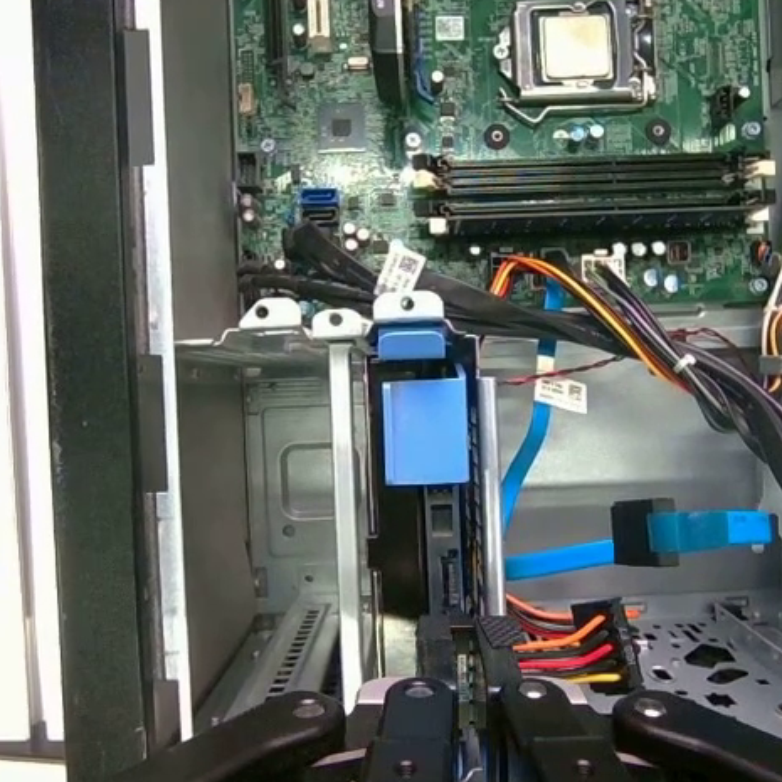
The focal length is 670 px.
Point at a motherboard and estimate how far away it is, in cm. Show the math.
Location: (468, 121)
Opposite edges: (237, 141), (766, 141)
Size in pixels = 766 - 237 = 529 px
Physical size: about 24.5 cm
Distance from the camera = focal length * physical size / size in pixels = 670 * 24.5 / 529 = 31.0 cm
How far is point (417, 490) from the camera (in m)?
0.171
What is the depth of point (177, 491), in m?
0.158
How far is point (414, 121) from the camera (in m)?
0.307
